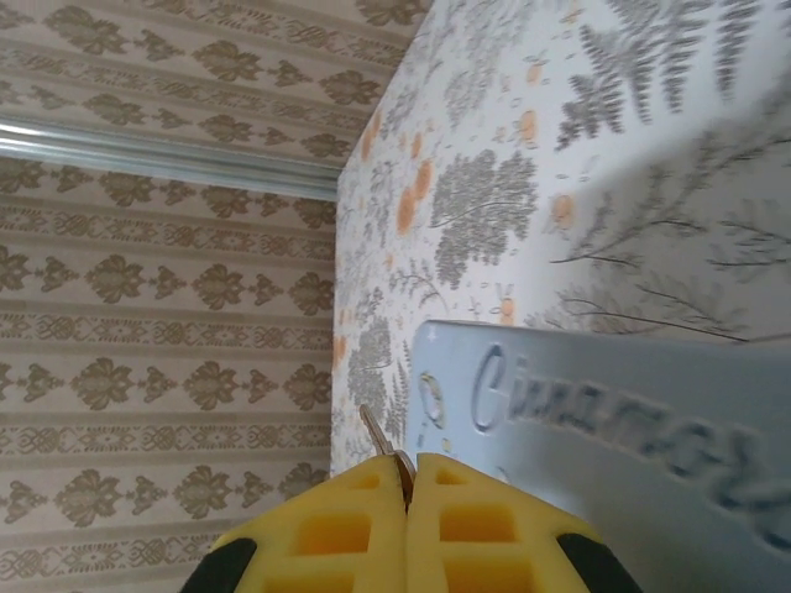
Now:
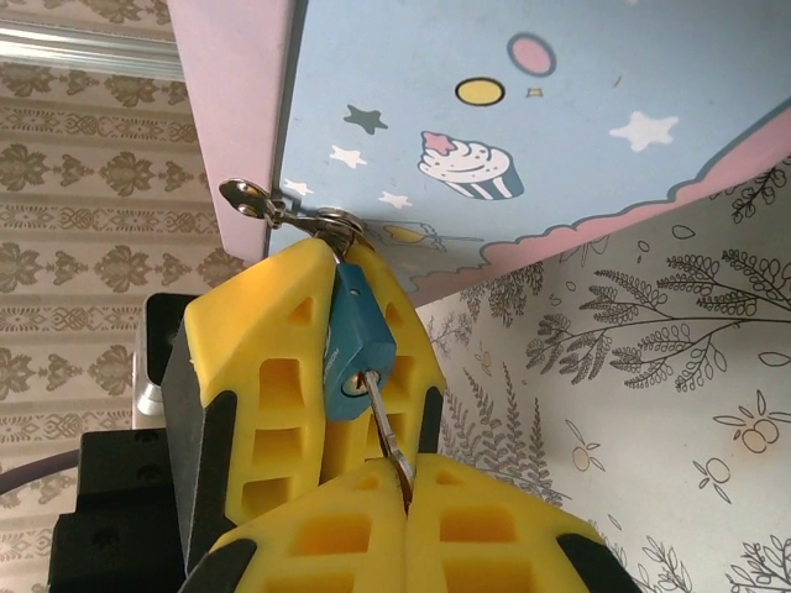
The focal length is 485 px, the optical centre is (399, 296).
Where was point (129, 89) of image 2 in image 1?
[124, 187]
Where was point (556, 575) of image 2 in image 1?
on the gripper
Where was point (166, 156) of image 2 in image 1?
[158, 260]
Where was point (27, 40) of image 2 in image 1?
[20, 135]
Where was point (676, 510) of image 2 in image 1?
out of view
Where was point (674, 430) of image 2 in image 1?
out of view
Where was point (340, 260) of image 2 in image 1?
moved
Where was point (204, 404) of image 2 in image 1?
out of view
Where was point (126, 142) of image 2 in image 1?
[117, 244]
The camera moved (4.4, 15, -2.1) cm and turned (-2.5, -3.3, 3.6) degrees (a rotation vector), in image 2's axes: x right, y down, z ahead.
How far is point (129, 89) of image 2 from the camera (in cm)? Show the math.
Match in image 1: (124, 187)
Lens distortion: small
Without the rotation = (124, 187) rotated by (2.5, 3.3, -3.6) degrees = (151, 185)
Parallax in y = 185 - 89 = 96 px
Pixels from centre = 185 - 296 = -111 px
Depth = (focal length × move down - pixels from centre × move ahead) / parallax = (485 × 15 - (-111) × (-2.1)) / 96 = (7275 - 233.1) / 96 = 7041.9 / 96 = 73.4 cm
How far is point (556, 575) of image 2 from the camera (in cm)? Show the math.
Match in image 1: it moves with the camera, so can't triangulate
Depth ≈ 5.5 cm
